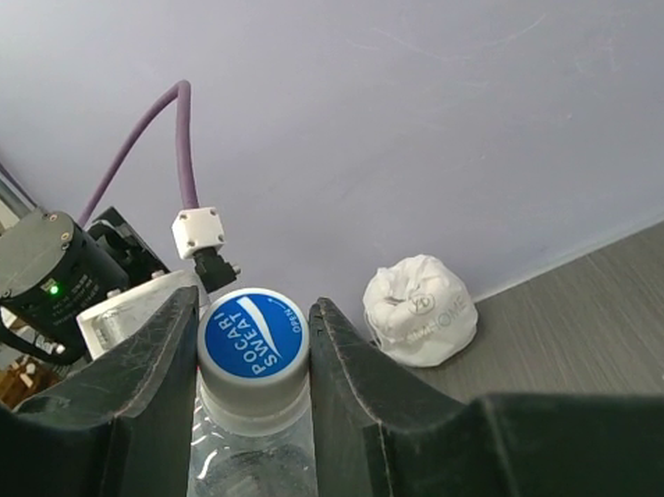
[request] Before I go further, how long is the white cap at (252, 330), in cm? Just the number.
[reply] 3.6
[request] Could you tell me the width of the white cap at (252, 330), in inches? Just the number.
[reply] 0.7
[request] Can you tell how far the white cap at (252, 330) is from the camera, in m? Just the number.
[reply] 0.128
